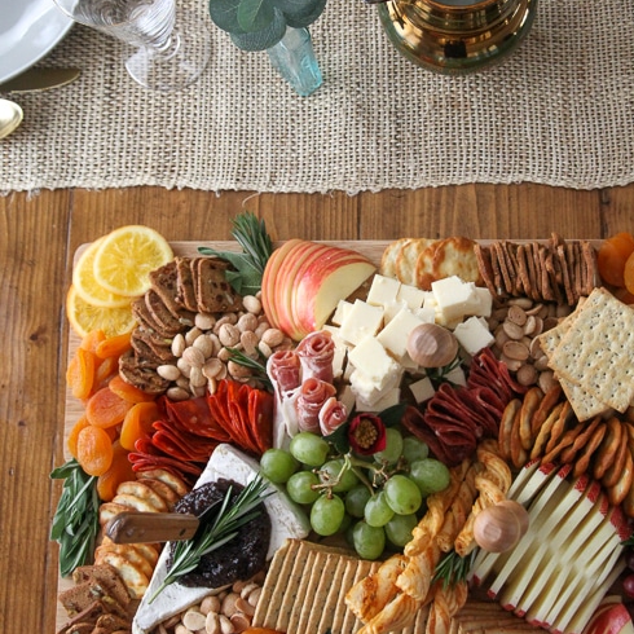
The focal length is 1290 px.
> If I'm looking through this camera, how far away is the rosemary sprig at 215,531? Tell me briefly.
0.921 m from the camera.
> If I'm looking through this camera, how far away is the seeded cracker at 608,349? Tell me briefly.
0.931 m from the camera.
> If I'm looking through this camera, how far away is the point at 369,419? Tell me briefly.
0.916 m from the camera.
> If I'm looking through this camera, how far away is the point at 10,589? Tell me briefly.
1.034 m from the camera.
> If I'm looking through this camera, how far away is the point at 126,311? Tell me briefly.
1.019 m from the camera.
> If I'm looking through this camera, how far away is the point at 82,166? Tell me briefly.
1.075 m from the camera.
> I'm wondering how far the seeded cracker at 608,349 is from the rosemary sprig at 215,531. Answer in a sentence.
They're about 0.310 m apart.
